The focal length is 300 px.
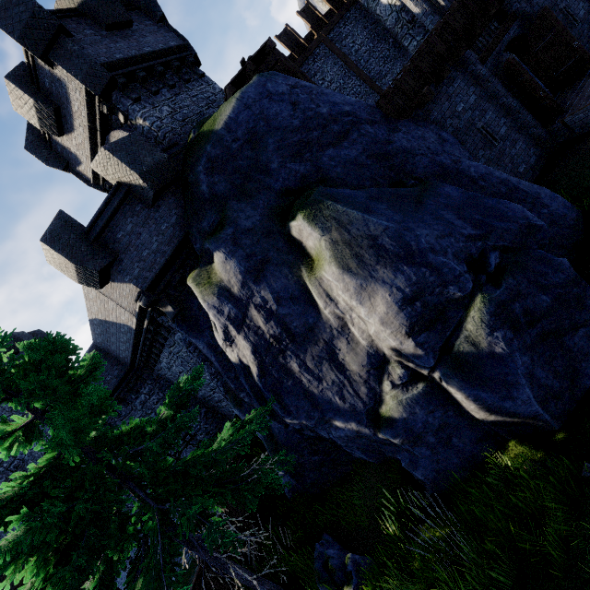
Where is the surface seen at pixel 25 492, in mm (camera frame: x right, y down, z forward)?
(-4602, 3375, 5035)

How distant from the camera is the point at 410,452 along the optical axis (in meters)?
6.33

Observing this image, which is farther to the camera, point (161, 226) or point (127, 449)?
point (161, 226)

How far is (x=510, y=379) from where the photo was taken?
17.6ft

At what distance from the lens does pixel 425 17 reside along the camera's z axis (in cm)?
1408

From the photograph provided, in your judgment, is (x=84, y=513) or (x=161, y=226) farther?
(x=161, y=226)

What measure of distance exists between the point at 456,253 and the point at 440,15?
15.3 m

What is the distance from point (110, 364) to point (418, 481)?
59.1ft

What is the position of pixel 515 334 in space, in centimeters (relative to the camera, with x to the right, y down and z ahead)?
(398, 71, 532)

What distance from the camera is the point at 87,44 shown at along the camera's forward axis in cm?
1028

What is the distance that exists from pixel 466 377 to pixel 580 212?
228 inches

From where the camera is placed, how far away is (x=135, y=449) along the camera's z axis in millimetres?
5961

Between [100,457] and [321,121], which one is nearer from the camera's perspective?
[100,457]

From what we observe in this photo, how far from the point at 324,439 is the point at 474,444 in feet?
13.5

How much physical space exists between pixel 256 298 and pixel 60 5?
13.8 metres

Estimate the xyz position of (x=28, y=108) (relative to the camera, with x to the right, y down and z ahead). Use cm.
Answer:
(-1031, -721, 1140)

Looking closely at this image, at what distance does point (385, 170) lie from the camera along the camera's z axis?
8008 mm

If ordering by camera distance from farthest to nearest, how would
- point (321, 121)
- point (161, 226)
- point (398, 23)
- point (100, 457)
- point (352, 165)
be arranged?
point (398, 23), point (161, 226), point (321, 121), point (352, 165), point (100, 457)

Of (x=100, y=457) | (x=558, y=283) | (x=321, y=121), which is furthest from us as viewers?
(x=321, y=121)

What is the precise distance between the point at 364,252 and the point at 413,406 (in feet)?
11.1

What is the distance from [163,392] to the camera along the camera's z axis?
734 inches

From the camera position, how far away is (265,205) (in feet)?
26.6

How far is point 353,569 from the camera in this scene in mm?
5547
